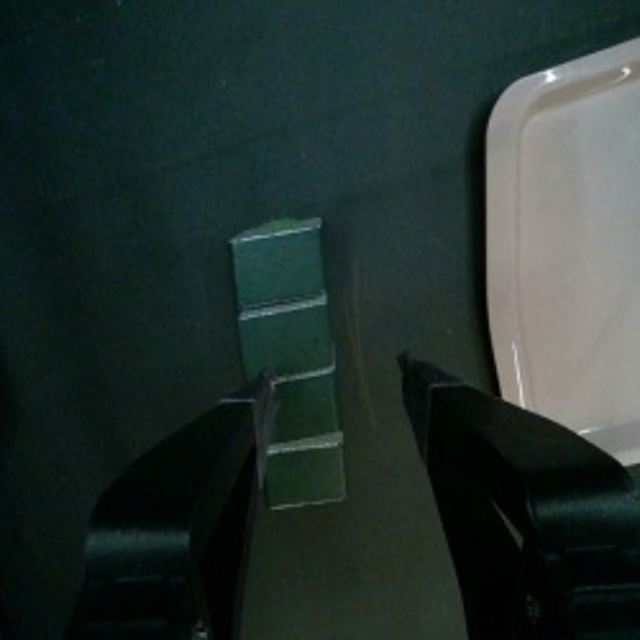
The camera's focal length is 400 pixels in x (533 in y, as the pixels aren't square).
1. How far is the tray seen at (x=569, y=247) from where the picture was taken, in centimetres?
18.6
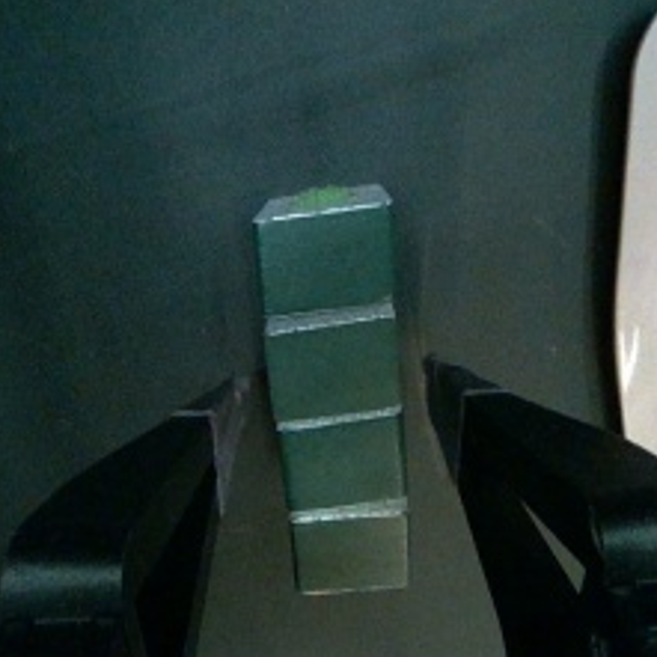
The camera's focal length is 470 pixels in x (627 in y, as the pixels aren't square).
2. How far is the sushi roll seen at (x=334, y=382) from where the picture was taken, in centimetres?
13.8
